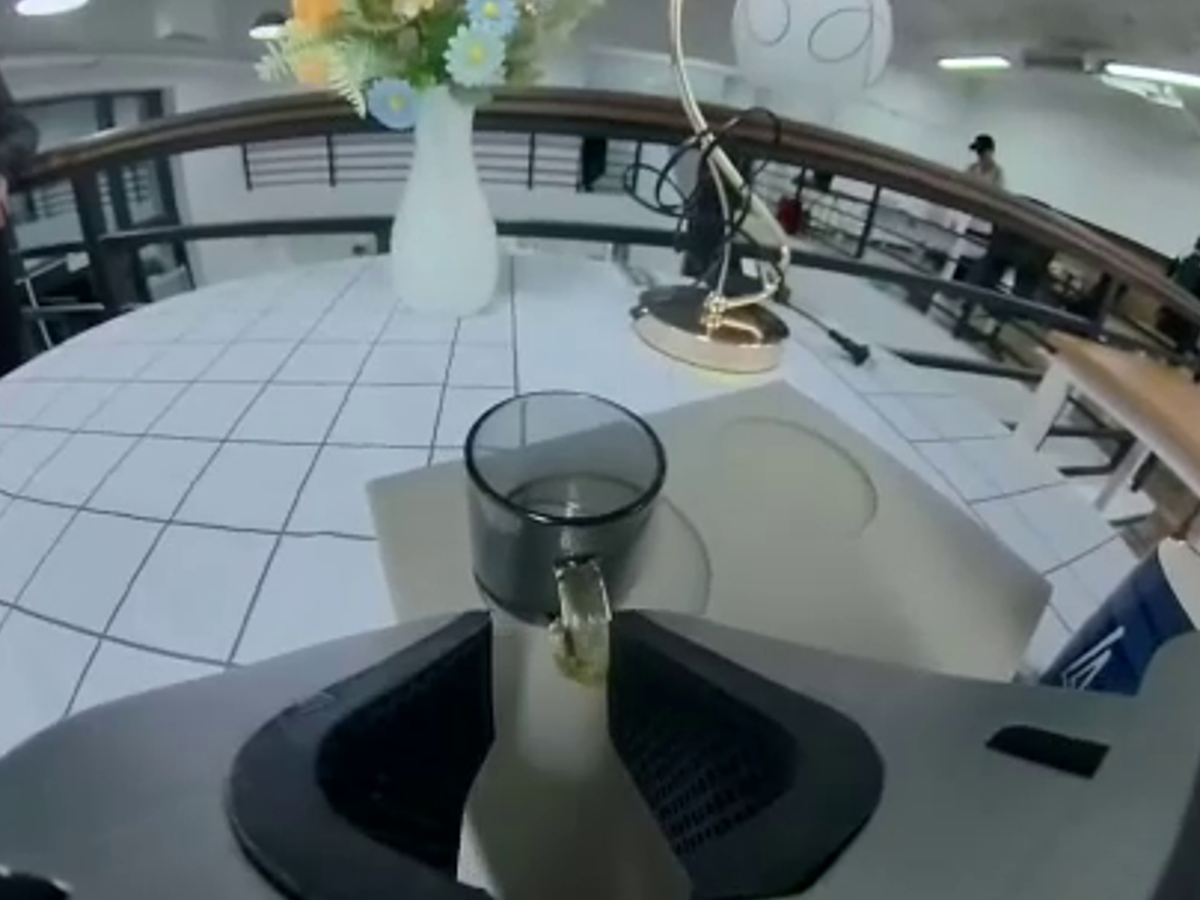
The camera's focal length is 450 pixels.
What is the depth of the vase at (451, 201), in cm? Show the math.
Real size ≈ 7.1 cm
Edge pixels: (402, 201), (485, 201)
Apparent size = 485 - 402 = 83 px
Depth = focal length · real size / apparent size = 450 · 7.1 / 83 = 38.5 cm
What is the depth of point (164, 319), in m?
0.38
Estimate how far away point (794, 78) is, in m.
0.28
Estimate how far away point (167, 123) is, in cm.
58.6
